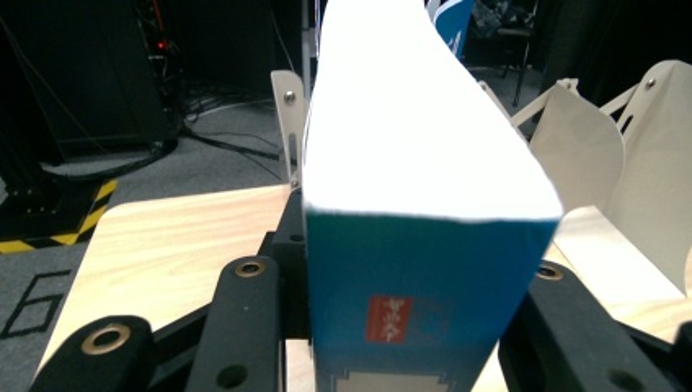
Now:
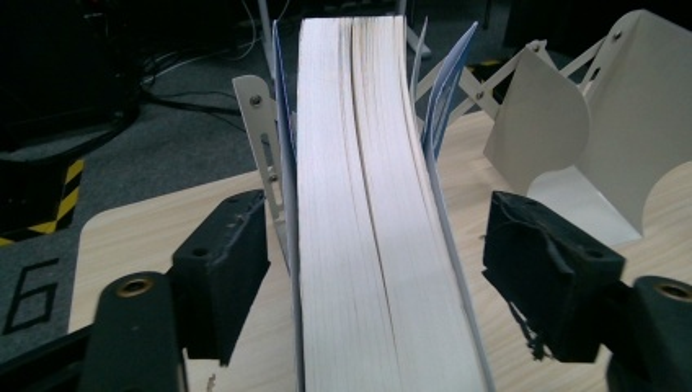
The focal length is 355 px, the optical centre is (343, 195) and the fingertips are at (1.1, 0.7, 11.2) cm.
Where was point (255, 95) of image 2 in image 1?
[290, 92]
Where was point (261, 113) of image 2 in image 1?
[294, 112]
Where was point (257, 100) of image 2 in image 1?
[291, 97]
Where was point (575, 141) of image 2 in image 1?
[608, 173]
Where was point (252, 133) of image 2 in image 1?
[280, 128]
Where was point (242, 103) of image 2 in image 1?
[278, 100]
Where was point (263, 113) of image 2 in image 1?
[296, 112]
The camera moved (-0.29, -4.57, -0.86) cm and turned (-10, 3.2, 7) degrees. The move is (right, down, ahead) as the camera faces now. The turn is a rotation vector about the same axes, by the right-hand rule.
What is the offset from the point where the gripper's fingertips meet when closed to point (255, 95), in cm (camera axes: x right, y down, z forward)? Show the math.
Same point in image 1: (290, 92)
Lens distortion: small
Corrected for the turn = (290, 92) rotated by (10, -3.2, -7) degrees = (248, 28)
Parallax in y = 28 − 95 = -67 px
Pixels from centre = 28 − 195 = -167 px
Depth = (focal length × move down − pixels from centre × move ahead) ÷ parallax = (355 × (-4.57) − (-167) × (-0.86)) ÷ (-67) = (-1622.35 − 143.62) ÷ (-67) = -1765.97 ÷ (-67) = 26.4 cm
Right of the camera = (x − centre x) × depth ÷ focal length = (255 − 343) × 26.4 ÷ 355 = -6.5 cm
Down from the camera = (y − centre y) × depth ÷ focal length = (95 − 195) × 26.4 ÷ 355 = -7.4 cm
Offset = (right, down, depth) − fingertips = (-6.5, -7.4, 26.4) − (1.1, 0.7, 11.2) = (-7.6, -8.1, 15.2) cm
Between the fingers? no
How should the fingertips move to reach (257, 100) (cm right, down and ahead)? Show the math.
Same point in image 1: (291, 97)
Lens distortion: small
Corrected for the turn = (291, 97) rotated by (10, -3.2, -7) degrees = (250, 34)
Parallax in y = 34 − 100 = -66 px
Pixels from centre = 34 − 195 = -161 px
Depth = (focal length × move down − pixels from centre × move ahead) ÷ parallax = (355 × (-4.57) − (-161) × (-0.86)) ÷ (-66) = (-1622.35 − 138.46) ÷ (-66) = -1760.81 ÷ (-66) = 26.7 cm
Right of the camera = (x − centre x) × depth ÷ focal length = (257 − 343) × 26.7 ÷ 355 = -6.5 cm
Down from the camera = (y − centre y) × depth ÷ focal length = (100 − 195) × 26.7 ÷ 355 = -7.1 cm
Offset = (right, down, depth) − fingertips = (-6.5, -7.1, 26.7) − (1.1, 0.7, 11.2) = (-7.6, -7.8, 15.5) cm
Between the fingers? no
